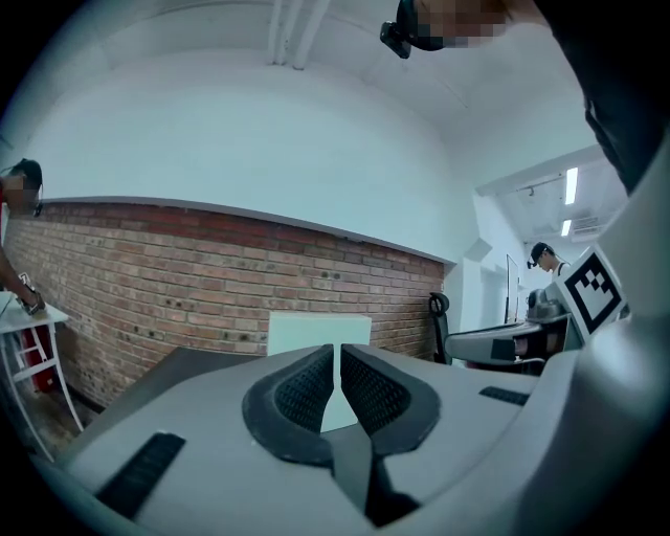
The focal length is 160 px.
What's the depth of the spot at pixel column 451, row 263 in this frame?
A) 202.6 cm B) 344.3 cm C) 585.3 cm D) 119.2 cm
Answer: D) 119.2 cm
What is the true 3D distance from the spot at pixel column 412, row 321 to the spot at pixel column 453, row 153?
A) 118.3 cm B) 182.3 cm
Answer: B) 182.3 cm
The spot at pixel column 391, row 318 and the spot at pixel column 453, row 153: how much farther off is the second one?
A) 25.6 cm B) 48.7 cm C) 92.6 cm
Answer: A) 25.6 cm
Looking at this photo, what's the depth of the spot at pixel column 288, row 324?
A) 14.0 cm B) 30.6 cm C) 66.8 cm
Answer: B) 30.6 cm
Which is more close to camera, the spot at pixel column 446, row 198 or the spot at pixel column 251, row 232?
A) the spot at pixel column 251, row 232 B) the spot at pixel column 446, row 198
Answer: A) the spot at pixel column 251, row 232
